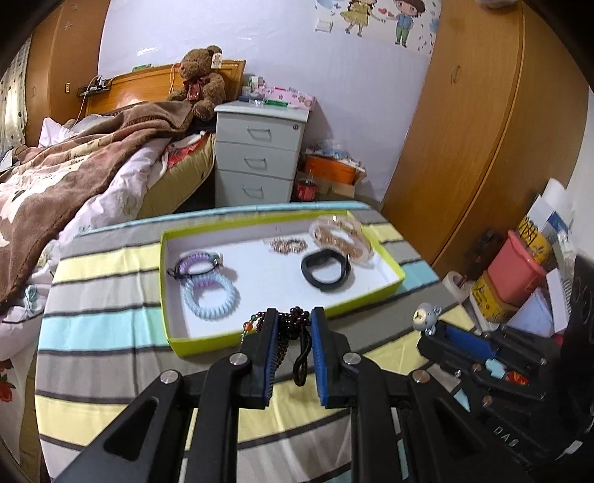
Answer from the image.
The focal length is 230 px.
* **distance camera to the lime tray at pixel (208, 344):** 6.9 inches
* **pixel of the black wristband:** (327, 269)
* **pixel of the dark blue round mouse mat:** Not in frame
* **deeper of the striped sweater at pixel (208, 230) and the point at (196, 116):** Not in frame
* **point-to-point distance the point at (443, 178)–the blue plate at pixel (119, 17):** Not in the image
